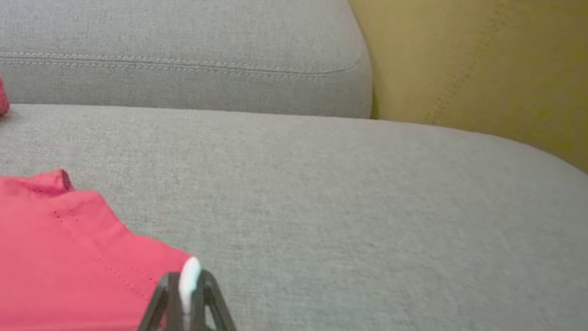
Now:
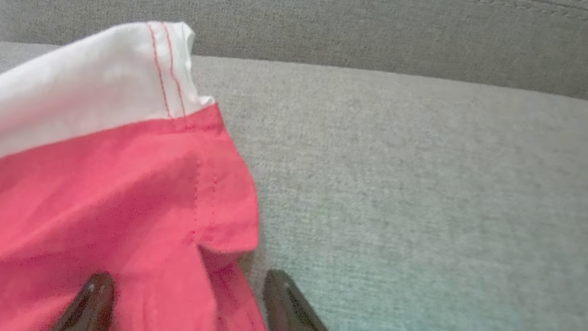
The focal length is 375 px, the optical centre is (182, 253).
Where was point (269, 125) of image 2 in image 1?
[32, 124]
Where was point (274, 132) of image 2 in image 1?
[33, 126]
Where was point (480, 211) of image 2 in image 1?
[122, 148]
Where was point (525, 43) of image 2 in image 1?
[220, 91]
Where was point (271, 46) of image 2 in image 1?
[77, 103]
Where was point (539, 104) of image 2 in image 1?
[180, 110]
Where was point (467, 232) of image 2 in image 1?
[113, 155]
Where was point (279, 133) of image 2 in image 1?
[36, 127]
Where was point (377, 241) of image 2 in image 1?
[69, 161]
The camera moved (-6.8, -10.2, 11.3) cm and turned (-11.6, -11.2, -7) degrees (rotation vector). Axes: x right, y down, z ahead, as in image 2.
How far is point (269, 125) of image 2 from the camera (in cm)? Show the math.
Match in image 1: (32, 124)
Lens distortion: small
With the camera's turn undone = (32, 124) rotated by (11.6, 11.2, 7) degrees = (123, 27)
Disparity in x = 123 - 269 = -146 px
Pixels from centre = 123 - 182 = -59 px
Depth = (focal length * move right - pixels from centre * move ahead) / disparity = (375 * (-6.8) - (-59) * 11.3) / (-146) = (-2550 - (-666.7)) / (-146) = -1883.3 / (-146) = 12.9 cm
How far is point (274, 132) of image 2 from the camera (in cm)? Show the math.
Match in image 1: (33, 126)
Lens distortion: small
With the camera's turn undone = (33, 126) rotated by (11.6, 11.2, 7) degrees = (124, 30)
Disparity in x = 124 - 274 = -150 px
Pixels from centre = 124 - 182 = -58 px
Depth = (focal length * move right - pixels from centre * move ahead) / disparity = (375 * (-6.8) - (-58) * 11.3) / (-150) = (-2550 - (-655.4)) / (-150) = -1894.6 / (-150) = 12.6 cm
